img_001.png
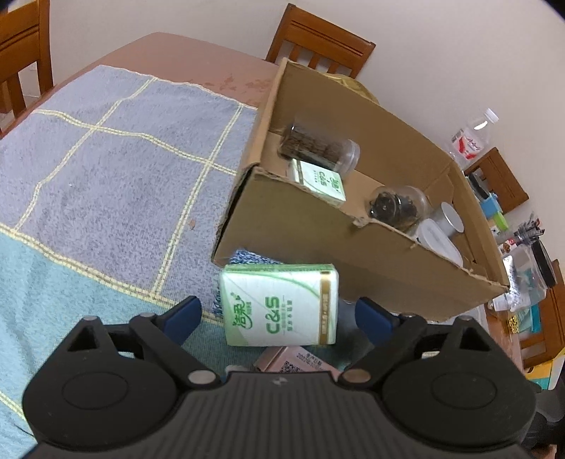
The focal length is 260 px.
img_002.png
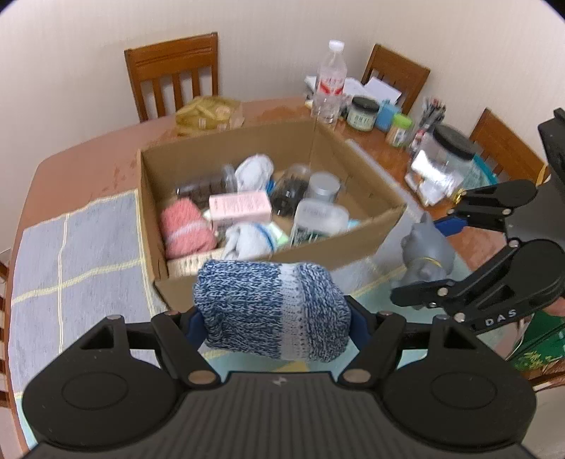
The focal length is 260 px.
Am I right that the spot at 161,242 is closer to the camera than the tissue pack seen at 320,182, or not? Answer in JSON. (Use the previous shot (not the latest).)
{"value": true}
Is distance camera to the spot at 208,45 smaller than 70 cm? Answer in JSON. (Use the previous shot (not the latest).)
{"value": true}
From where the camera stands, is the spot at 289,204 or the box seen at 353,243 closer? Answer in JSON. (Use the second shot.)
{"value": "box seen at 353,243"}
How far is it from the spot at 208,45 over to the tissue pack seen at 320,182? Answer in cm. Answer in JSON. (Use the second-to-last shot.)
{"value_cm": 46.7}
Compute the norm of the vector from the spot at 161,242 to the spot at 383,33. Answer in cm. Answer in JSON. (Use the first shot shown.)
{"value_cm": 115.3}
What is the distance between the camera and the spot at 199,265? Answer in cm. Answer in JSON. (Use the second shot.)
{"value_cm": 31.0}
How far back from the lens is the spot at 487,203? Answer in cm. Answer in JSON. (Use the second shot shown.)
{"value_cm": 18.2}
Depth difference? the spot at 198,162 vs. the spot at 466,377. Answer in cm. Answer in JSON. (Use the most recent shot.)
{"value_cm": 32.6}
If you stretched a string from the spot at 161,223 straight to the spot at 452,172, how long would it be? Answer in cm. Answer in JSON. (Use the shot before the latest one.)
{"value_cm": 39.2}
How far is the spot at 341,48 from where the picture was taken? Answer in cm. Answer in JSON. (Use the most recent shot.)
{"value_cm": 42.9}
